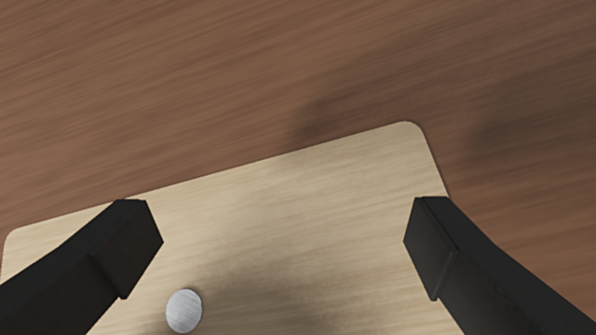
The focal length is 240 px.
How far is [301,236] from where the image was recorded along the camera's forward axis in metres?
0.129

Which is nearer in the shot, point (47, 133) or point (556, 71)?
point (556, 71)

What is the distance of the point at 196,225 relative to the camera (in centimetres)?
14.1

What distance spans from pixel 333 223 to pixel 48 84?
0.253m

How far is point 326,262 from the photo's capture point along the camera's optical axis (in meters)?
0.123

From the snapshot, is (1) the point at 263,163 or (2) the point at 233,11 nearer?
(1) the point at 263,163

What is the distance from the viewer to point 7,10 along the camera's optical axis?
231 millimetres

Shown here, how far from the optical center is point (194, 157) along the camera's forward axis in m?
0.154

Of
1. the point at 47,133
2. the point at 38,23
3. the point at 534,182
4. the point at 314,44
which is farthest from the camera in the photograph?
the point at 38,23

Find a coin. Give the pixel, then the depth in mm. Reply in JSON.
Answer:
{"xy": [184, 310], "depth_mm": 129}

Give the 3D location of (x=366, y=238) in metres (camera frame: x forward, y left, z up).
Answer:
(0.123, -0.035, -0.037)

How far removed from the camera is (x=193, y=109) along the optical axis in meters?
0.163

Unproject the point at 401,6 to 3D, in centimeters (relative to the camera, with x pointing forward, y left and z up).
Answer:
(15.2, -6.6, 10.3)

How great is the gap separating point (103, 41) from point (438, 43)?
0.819ft

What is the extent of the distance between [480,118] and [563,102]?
0.039 meters

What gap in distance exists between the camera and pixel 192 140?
0.516ft

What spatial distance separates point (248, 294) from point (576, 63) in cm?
21.1

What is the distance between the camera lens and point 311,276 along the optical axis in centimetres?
12.3
